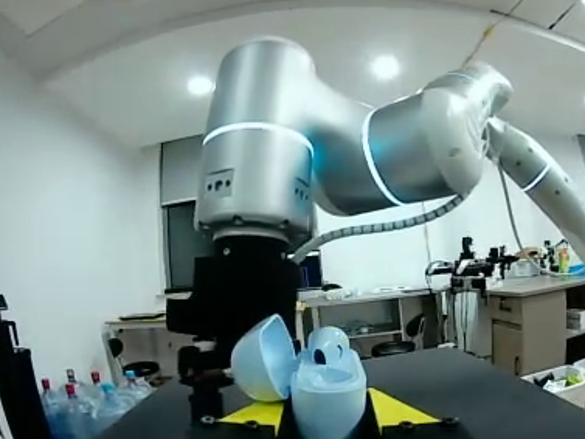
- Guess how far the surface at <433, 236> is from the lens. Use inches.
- Around 114.7 in
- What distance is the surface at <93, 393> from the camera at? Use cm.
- Around 139.0 cm
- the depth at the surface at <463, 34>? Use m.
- Around 1.762 m
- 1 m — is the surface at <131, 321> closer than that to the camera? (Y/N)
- N
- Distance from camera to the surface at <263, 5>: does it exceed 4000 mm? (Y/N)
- N
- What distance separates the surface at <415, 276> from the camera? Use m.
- Around 2.860 m
